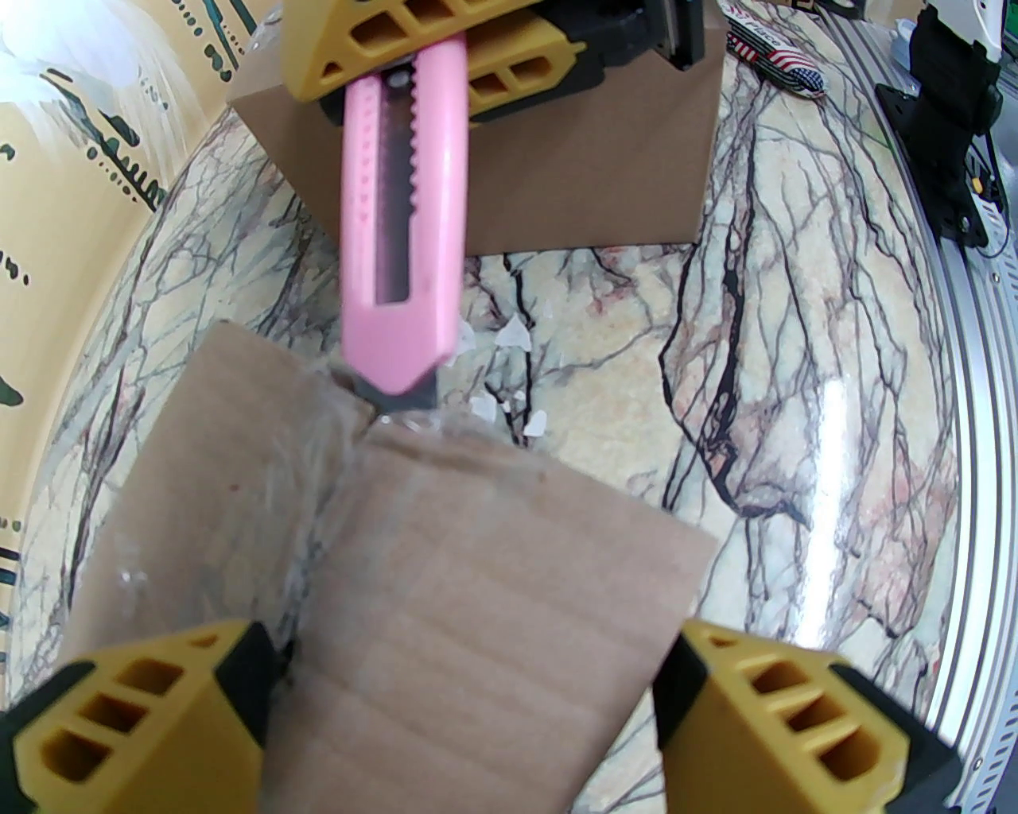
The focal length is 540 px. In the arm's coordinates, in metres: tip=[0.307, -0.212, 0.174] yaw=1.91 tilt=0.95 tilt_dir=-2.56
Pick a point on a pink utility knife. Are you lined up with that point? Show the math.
Pink utility knife: pixel (408, 114)
Where the gripper would land if it went straight down: (434, 635)
Offset right in the picture ≈ 0.005 m (measured in the arm's xy plane; from this camera angle, the point appears left of the landing spot)
Offset up in the picture ≈ 0.103 m
Picture right, in the arm's axes = (cos(yaw), sin(yaw)) = (cos(1.91), sin(1.91)) = (-0.333, 0.943)
Picture up, in the arm's axes = (-sin(yaw), cos(yaw)) = (-0.943, -0.333)
Move = offset right * picture right + offset up * picture up = 0.005 * (-0.333, 0.943) + 0.103 * (-0.943, -0.333) = (-0.099, -0.030) m
New position = tip + move = (0.307, -0.212) + (-0.099, -0.030) = (0.208, -0.242) m
Distance to move = sqrt((-0.099)^2 + (-0.030)^2) = 0.103 m
Lined up (within 0.02 m)? 0.103 >= 0.02, so no
